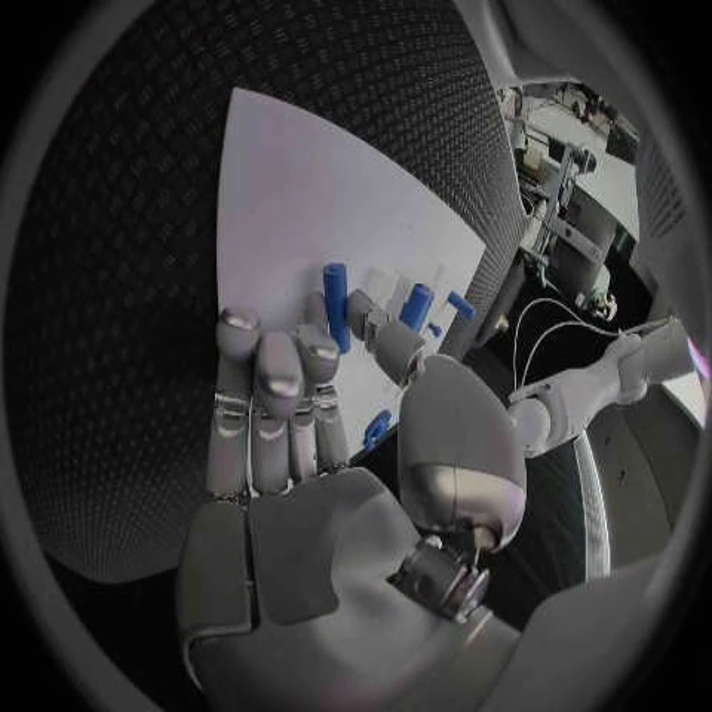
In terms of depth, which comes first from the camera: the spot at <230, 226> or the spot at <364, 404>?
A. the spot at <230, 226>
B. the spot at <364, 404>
A.
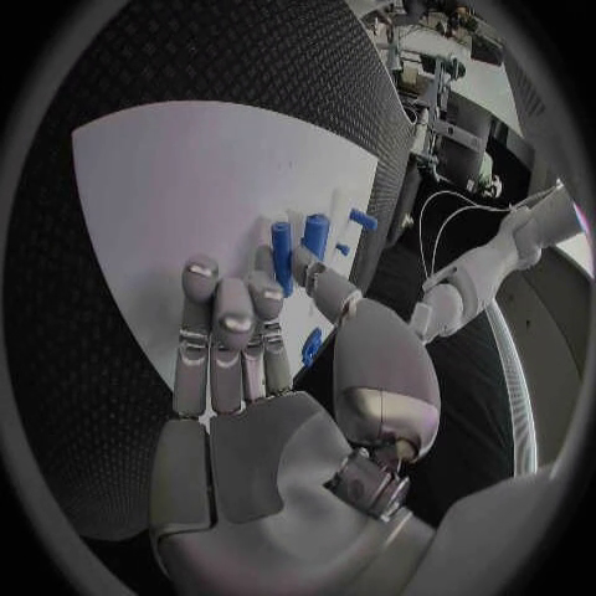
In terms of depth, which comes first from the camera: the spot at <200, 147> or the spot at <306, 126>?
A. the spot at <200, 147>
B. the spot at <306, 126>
A.
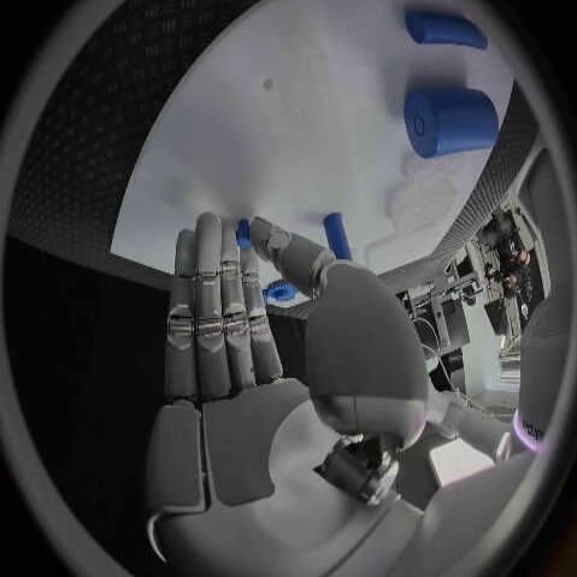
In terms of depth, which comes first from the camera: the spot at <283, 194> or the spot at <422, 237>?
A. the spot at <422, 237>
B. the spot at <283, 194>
B.
